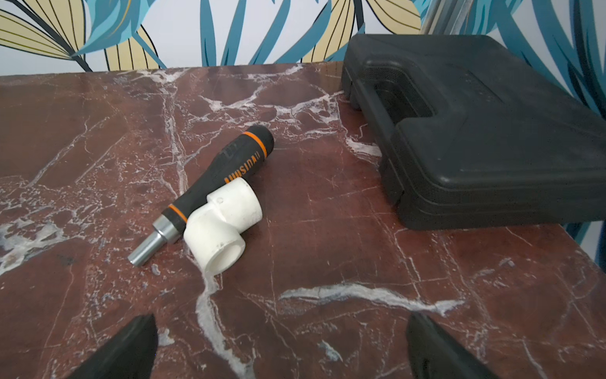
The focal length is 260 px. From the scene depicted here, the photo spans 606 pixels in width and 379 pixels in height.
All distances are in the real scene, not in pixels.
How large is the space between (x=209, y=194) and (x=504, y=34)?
1.299 ft

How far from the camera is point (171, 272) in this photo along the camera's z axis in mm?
193

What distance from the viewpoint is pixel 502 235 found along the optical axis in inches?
9.61

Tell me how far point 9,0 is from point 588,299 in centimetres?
65.3

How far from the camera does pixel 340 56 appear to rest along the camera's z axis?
1.443 feet

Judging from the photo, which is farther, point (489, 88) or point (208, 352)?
point (489, 88)

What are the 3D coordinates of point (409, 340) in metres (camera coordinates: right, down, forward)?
(0.038, 0.051, 0.102)

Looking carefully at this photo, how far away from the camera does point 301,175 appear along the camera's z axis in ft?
0.87

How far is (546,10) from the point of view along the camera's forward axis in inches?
11.71

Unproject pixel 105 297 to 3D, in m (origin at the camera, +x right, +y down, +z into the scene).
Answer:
(-0.140, 0.070, 0.177)

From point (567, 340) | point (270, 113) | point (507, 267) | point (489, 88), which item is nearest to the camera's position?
point (567, 340)

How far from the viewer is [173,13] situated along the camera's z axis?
0.34 m

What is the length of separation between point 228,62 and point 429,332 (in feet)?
1.39

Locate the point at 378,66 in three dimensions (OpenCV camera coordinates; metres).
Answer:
(0.080, -0.125, 0.290)

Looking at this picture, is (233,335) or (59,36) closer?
(233,335)

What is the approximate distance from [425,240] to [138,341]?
215 millimetres

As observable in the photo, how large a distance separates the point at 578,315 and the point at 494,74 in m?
0.20

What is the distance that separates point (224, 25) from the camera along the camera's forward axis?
1.208 ft

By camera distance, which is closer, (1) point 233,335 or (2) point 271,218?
(1) point 233,335

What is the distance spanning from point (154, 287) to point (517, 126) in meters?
0.30

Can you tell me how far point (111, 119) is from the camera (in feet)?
0.95

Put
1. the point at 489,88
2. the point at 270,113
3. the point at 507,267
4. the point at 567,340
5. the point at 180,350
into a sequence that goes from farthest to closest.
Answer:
1. the point at 270,113
2. the point at 489,88
3. the point at 507,267
4. the point at 567,340
5. the point at 180,350

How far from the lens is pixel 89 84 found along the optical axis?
0.33m
